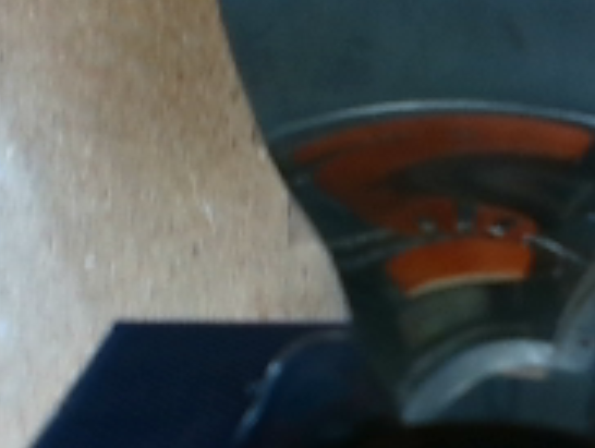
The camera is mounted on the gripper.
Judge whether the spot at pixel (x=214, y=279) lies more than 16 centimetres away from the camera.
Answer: Yep
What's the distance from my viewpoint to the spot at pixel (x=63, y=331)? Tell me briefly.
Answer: Relative to the camera, the spot at pixel (x=63, y=331) sits at a depth of 26.5 centimetres.
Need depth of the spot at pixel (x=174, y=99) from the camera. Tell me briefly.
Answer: The distance from the camera to the spot at pixel (x=174, y=99) is 25.5 centimetres.
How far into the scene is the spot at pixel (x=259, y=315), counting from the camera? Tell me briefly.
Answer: Looking through the camera, the spot at pixel (x=259, y=315) is about 26.7 centimetres away.
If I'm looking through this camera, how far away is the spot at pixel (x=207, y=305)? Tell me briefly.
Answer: The spot at pixel (x=207, y=305) appears at a camera distance of 26.6 centimetres.
